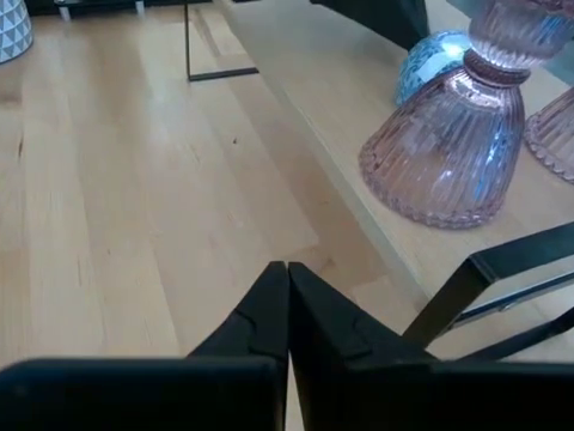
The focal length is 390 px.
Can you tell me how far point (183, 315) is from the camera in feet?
0.924

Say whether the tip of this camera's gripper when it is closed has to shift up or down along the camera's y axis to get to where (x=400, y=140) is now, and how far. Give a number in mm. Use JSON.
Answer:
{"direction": "up", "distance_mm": 53}

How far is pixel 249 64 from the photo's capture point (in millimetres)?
509

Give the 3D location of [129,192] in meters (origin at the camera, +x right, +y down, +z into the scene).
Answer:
(-0.144, -0.021, 0.346)

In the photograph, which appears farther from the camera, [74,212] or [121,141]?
[121,141]

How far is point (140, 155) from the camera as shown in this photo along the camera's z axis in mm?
378

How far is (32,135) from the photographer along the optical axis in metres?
0.372

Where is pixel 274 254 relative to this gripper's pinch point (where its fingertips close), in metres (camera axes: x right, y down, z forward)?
(-0.012, 0.014, 0.219)

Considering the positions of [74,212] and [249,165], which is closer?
[74,212]

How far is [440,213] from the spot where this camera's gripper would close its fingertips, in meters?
0.095

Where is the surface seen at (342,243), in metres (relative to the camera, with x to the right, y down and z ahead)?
(0.048, 0.025, 0.347)

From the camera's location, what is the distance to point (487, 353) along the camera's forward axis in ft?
0.996

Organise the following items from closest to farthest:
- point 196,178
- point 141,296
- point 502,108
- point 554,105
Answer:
point 502,108
point 554,105
point 141,296
point 196,178

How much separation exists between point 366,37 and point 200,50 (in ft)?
0.995

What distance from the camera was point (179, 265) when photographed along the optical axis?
30.8 centimetres

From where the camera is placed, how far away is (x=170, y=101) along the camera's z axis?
43.7 cm

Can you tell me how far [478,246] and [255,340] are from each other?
5.38 inches

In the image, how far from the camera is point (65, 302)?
0.896 feet

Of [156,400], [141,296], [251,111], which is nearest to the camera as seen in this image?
[156,400]

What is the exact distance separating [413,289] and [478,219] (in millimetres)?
45

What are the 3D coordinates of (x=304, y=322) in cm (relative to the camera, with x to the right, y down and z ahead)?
(0.3, 2.2, 8.2)

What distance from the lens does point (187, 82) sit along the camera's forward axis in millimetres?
465

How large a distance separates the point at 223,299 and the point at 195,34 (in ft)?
1.345

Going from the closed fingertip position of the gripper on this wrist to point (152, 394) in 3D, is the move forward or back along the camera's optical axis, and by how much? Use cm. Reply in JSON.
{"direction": "back", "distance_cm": 7.6}

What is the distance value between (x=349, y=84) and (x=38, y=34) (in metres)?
0.472

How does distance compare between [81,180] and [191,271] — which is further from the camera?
[81,180]

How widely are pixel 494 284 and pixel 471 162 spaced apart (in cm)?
6.2
